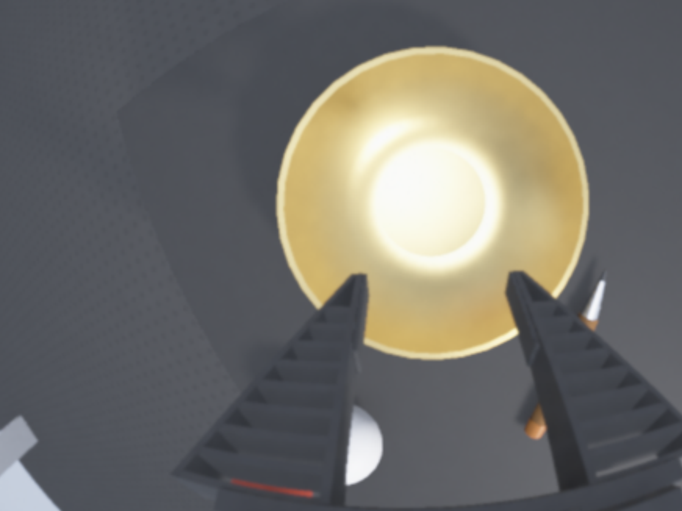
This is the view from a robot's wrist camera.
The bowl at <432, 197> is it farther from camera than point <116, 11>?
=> no
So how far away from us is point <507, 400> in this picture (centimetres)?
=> 21 cm
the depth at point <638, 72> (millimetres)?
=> 146 mm
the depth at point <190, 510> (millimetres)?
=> 1541 mm
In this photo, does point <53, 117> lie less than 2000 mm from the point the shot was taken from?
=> yes
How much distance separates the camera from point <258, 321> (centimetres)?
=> 22 cm
